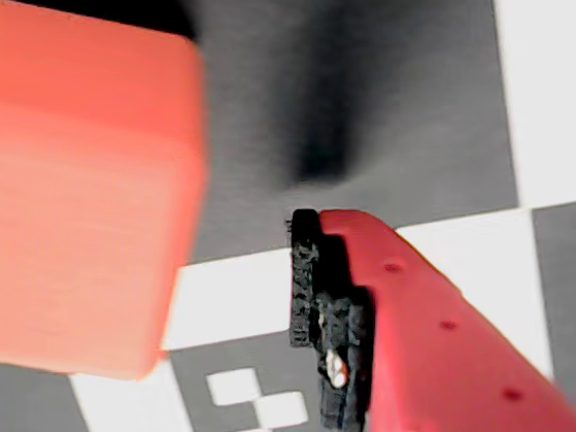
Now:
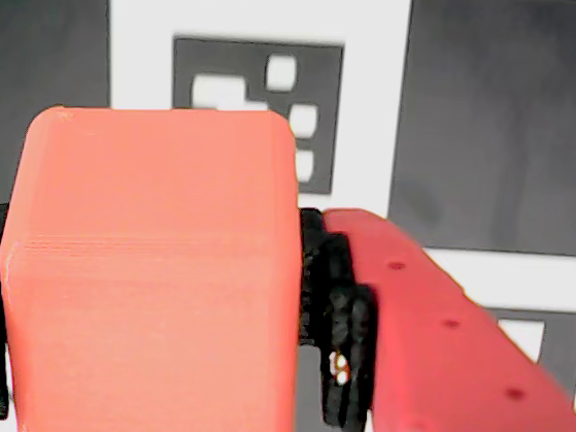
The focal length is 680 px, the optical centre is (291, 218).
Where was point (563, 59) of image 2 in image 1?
out of view
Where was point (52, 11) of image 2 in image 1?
out of view
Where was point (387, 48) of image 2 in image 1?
out of view
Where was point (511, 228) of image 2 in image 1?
out of view
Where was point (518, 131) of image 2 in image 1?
out of view
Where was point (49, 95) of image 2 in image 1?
out of view
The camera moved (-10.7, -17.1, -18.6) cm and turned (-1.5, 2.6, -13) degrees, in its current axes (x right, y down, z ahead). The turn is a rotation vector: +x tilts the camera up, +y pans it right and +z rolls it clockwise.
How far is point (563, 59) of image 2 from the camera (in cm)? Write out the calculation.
In image 1: out of view, so can't triangulate
Depth by eye: about 15.0 cm
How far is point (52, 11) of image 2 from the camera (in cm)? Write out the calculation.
In image 1: out of view, so can't triangulate
Depth by eye: about 14.8 cm
